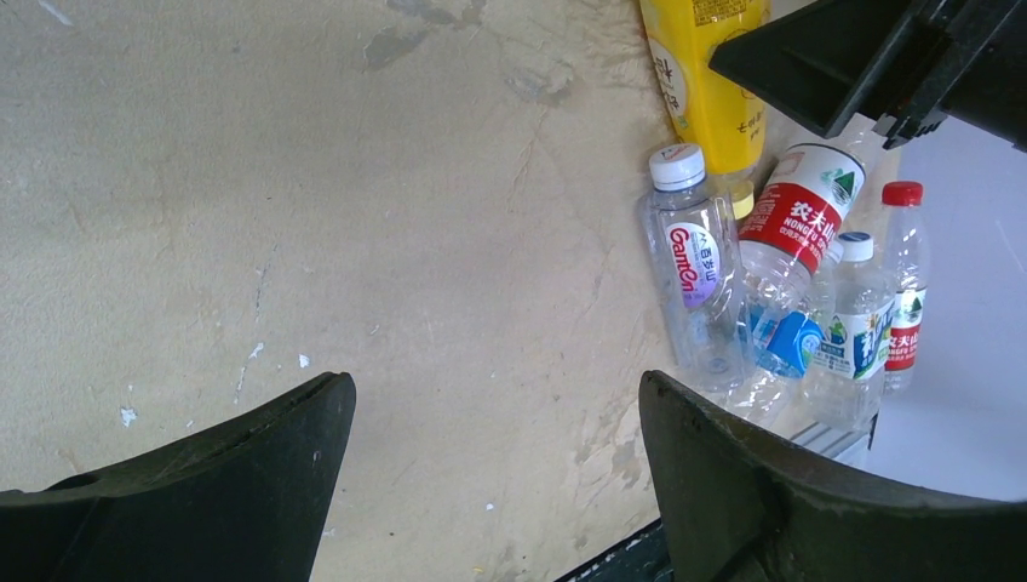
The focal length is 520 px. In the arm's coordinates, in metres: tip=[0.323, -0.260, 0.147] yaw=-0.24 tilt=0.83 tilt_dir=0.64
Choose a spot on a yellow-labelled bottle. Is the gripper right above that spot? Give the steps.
Yellow-labelled bottle: pixel (715, 109)
Where the gripper would land: (349, 291)
Gap right in the image ≈ 0.204 m
Gap up in the image ≈ 0.094 m
Image right, in the arm's axes = (cos(yaw), sin(yaw)) = (cos(-0.24), sin(-0.24)) = (0.971, -0.238)
Image up, in the arm's axes = (-sin(yaw), cos(yaw)) = (0.238, 0.971)
Move = gap right × image right + gap up × image up = 0.204 × (0.971, -0.238) + 0.094 × (0.238, 0.971) = (0.220, 0.043) m
Target = tip + move = (0.323, -0.260) + (0.220, 0.043) = (0.543, -0.217) m
Distance to move = √(0.220² + 0.043²) = 0.224 m
Lined up (within 0.02 m)? 0.224 ≥ 0.02, so no
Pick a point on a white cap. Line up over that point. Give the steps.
White cap: pixel (675, 163)
Where the gripper would land: (349, 291)
Gap right in the image ≈ 0.184 m
Gap up in the image ≈ 0.064 m
Image right, in the arm's axes = (cos(yaw), sin(yaw)) = (cos(-0.24), sin(-0.24)) = (0.971, -0.238)
Image up, in the arm's axes = (-sin(yaw), cos(yaw)) = (0.238, 0.971)
Move = gap right × image right + gap up × image up = 0.184 × (0.971, -0.238) + 0.064 × (0.238, 0.971) = (0.194, 0.018) m
Target = tip + move = (0.323, -0.260) + (0.194, 0.018) = (0.517, -0.242) m
Distance to move = √(0.194² + 0.018²) = 0.195 m
Lined up before moving (within 0.02 m)? 0.195 ≥ 0.02, so no
